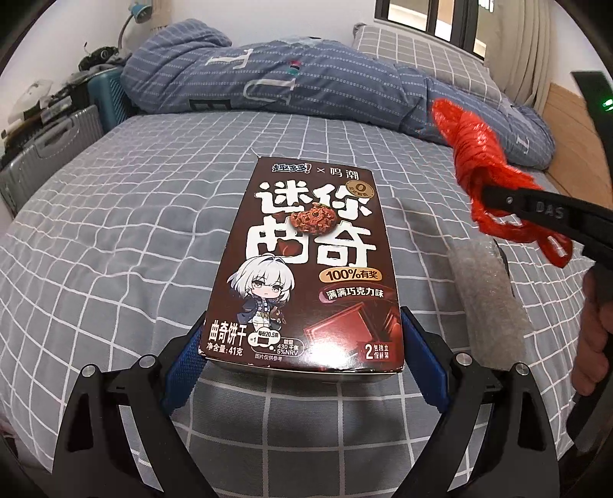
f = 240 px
How far back from the surface at [466, 272] is the surface at [218, 194] along the optical axis, in mm? No need to be exact. Number only.
=> 60
What margin of depth does the surface at [230, 100] have over the surface at [135, 356], in mm? No need to be exact. Number only.
=> 467
What's the as-the-crow-flies distance from the surface at [230, 100] to the surface at [237, 90], in mm? No need to be exact. Number only.
=> 44
quick q: the surface at [412, 434] farther from cam than the surface at [237, 90]? Reply YES or NO.
=> NO.
Depth to the surface at [245, 361], please. Answer in mm. No need to be exact. Number only.
=> 86
What's the distance between the surface at [218, 194] and the surface at [412, 434], in mm? No need to be exact. Number only.
=> 321
